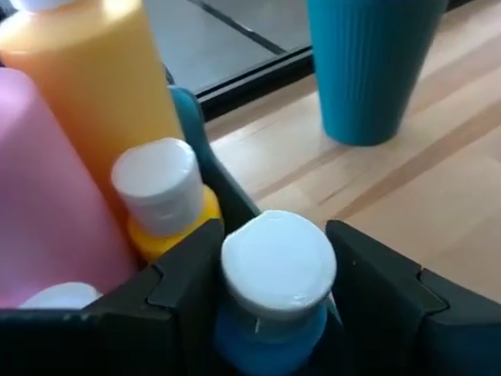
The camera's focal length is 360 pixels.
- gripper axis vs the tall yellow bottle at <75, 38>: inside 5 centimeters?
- No
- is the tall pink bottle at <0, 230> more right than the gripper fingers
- No
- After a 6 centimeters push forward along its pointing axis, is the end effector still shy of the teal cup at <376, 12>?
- Yes
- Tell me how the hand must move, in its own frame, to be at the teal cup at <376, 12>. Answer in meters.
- Right by 0.057 meters, then up by 0.072 meters, then forward by 0.095 meters
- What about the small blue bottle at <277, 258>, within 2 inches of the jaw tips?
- Yes
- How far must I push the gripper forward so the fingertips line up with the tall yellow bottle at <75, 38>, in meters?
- Roughly 0.010 meters
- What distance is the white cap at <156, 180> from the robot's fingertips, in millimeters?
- Roughly 39 millimeters
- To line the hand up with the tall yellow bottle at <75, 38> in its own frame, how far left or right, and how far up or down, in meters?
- Left by 0.056 meters, then up by 0.058 meters
